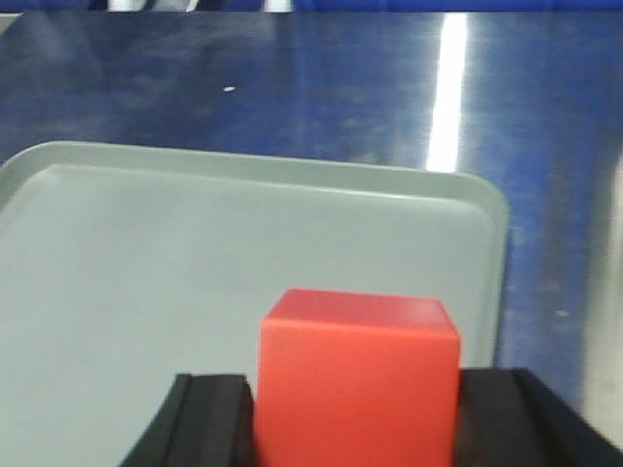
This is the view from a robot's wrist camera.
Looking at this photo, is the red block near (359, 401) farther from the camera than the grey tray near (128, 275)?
No.
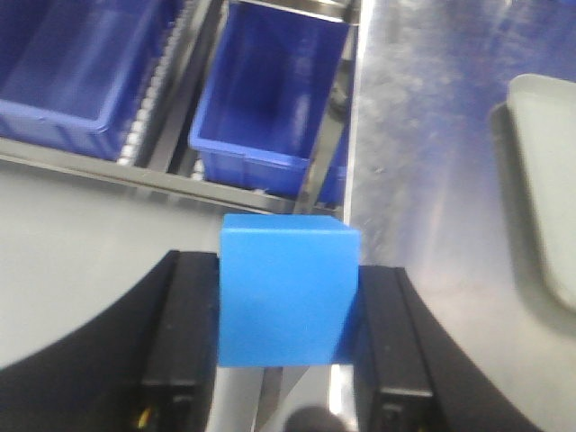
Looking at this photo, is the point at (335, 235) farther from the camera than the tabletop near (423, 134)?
No.
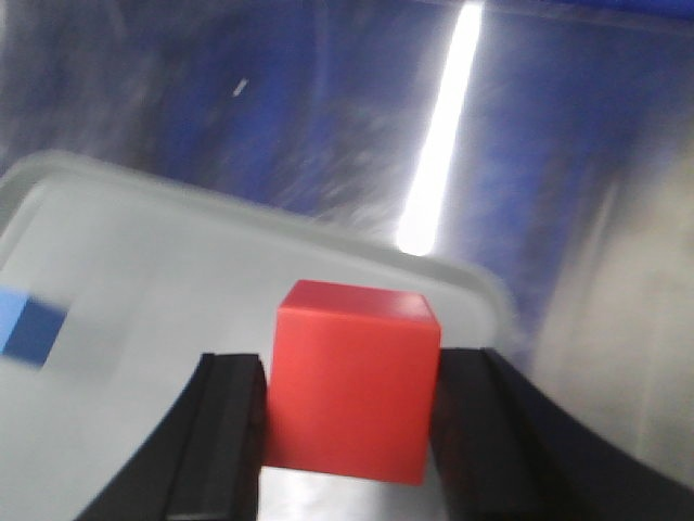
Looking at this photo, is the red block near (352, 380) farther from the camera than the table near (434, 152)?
No.
